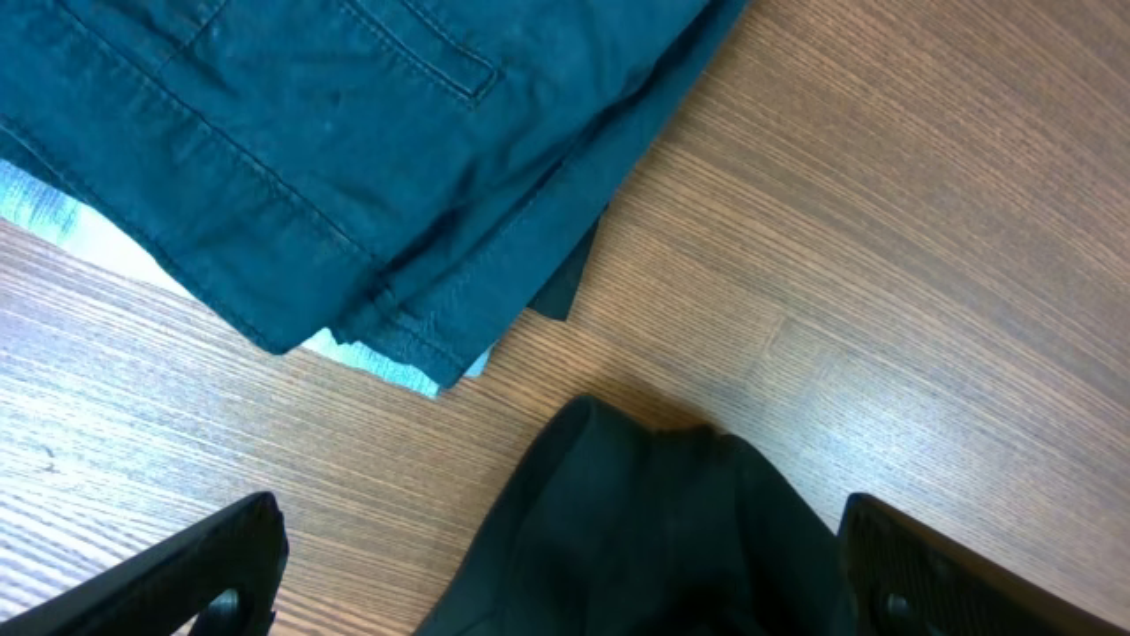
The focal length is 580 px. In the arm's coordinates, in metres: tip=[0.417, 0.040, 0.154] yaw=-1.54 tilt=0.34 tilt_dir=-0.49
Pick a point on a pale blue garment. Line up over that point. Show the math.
Pale blue garment: pixel (60, 219)
Where the gripper would land: (501, 335)
Gap right in the image ≈ -0.158 m
Gap up in the image ≈ 0.050 m
Image right, in the arm's axes = (cos(yaw), sin(yaw)) = (cos(-1.54), sin(-1.54)) = (0.031, -1.000)
Image up, in the arm's axes = (-sin(yaw), cos(yaw)) = (1.000, 0.031)
Move = gap right × image right + gap up × image up = -0.158 × (0.031, -1.000) + 0.050 × (1.000, 0.031) = (0.045, 0.160) m
New position = tip + move = (0.417, 0.040) + (0.045, 0.160) = (0.462, 0.200) m
Distance to move = √(0.045² + 0.160²) = 0.166 m
Lined up to begin with (within 0.02 m)? 0.166 ≥ 0.02, so no
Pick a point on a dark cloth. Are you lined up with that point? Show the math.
Dark cloth: pixel (359, 158)
Where the gripper would land: (501, 335)
Gap right in the image ≈ -0.044 m
Gap up in the image ≈ 0.067 m
Image right, in the arm's axes = (cos(yaw), sin(yaw)) = (cos(-1.54), sin(-1.54)) = (0.031, -1.000)
Image up, in the arm's axes = (-sin(yaw), cos(yaw)) = (1.000, 0.031)
Move = gap right × image right + gap up × image up = -0.044 × (0.031, -1.000) + 0.067 × (1.000, 0.031) = (0.066, 0.046) m
New position = tip + move = (0.417, 0.040) + (0.066, 0.046) = (0.483, 0.086) m
Distance to move = √(0.066² + 0.046²) = 0.080 m
Lined up (within 0.02 m)? 0.080 ≥ 0.02, so no
